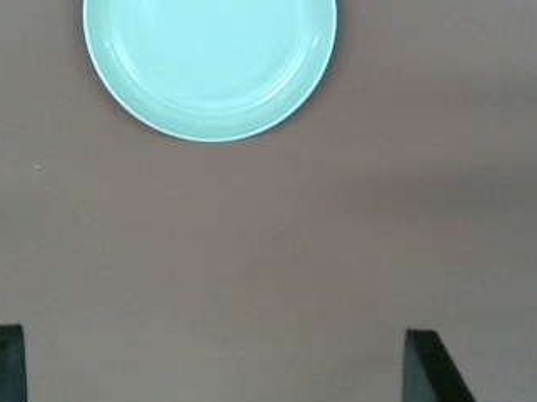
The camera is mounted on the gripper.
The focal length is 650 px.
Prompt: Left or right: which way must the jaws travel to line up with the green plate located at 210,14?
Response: Left

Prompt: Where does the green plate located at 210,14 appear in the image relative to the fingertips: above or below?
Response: Above

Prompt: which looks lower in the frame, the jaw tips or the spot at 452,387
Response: The spot at 452,387

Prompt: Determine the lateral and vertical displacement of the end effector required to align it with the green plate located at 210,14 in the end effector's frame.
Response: 2.8 centimeters to the left and 9.4 centimeters up

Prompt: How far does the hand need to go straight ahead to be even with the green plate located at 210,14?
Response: Around 37.6 centimeters

